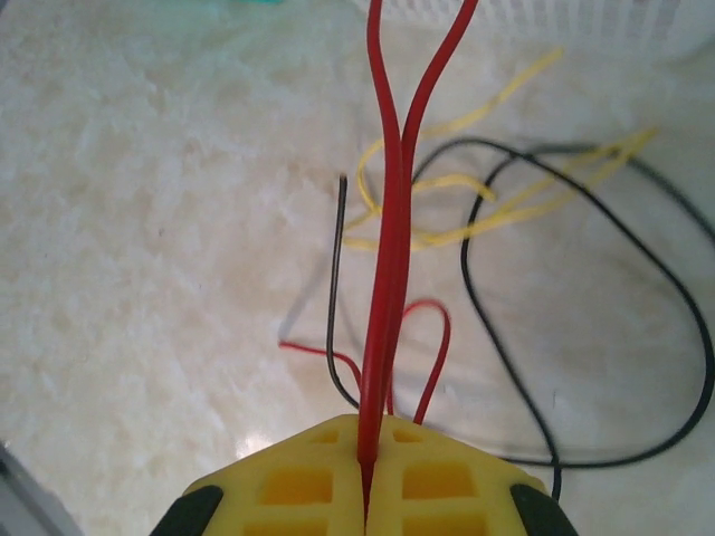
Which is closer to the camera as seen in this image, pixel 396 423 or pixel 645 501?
pixel 396 423

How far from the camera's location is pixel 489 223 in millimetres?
235

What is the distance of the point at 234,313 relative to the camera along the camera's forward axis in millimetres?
280

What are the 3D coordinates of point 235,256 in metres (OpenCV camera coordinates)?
(-0.081, -0.011, 0.290)

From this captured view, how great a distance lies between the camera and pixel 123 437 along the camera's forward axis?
289mm

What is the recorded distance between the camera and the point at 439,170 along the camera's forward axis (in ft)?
0.830

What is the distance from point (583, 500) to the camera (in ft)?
0.629

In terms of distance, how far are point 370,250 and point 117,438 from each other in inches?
8.29

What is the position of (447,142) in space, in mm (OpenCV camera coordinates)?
(52, -76, 255)

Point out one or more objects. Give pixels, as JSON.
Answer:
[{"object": "red cable", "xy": [385, 223]}]

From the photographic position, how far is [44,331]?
0.340 metres

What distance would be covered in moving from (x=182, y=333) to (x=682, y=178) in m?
0.296

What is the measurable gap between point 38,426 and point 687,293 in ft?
1.361

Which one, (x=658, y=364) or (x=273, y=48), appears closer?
(x=658, y=364)

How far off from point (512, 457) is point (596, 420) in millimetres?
41

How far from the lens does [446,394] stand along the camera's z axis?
223 millimetres

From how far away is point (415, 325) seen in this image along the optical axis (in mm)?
237
